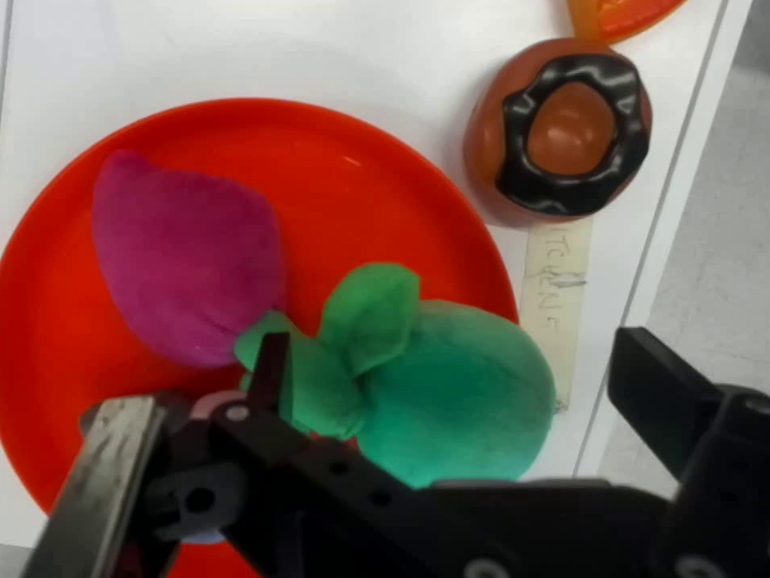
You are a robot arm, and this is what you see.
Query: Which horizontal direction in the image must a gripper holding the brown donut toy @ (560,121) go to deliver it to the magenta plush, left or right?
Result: left
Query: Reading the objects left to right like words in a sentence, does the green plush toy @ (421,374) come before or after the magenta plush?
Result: after
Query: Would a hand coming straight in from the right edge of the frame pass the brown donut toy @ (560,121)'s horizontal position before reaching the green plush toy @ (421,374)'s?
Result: yes
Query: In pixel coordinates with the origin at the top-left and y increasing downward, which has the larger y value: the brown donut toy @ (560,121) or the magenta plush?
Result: the magenta plush
